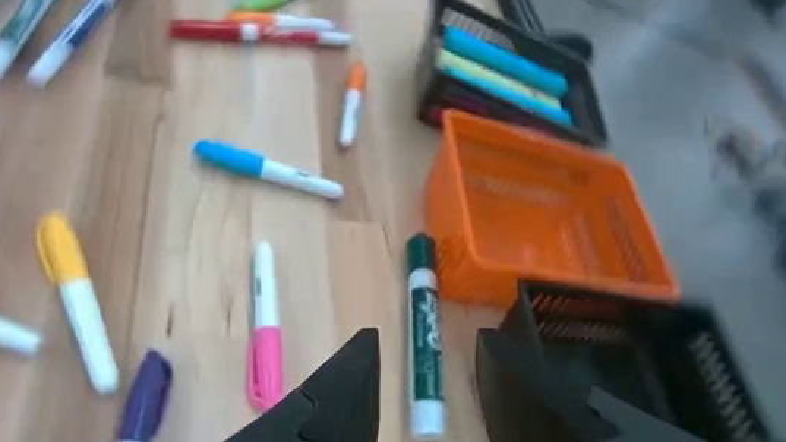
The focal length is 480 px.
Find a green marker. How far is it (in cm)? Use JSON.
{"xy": [422, 332], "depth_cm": 25.3}
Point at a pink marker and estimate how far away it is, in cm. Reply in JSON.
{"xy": [264, 344], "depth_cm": 22.3}
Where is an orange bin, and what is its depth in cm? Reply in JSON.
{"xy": [543, 217], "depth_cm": 36.3}
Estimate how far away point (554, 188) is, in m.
0.349
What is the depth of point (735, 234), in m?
2.270
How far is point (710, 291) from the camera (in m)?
1.955
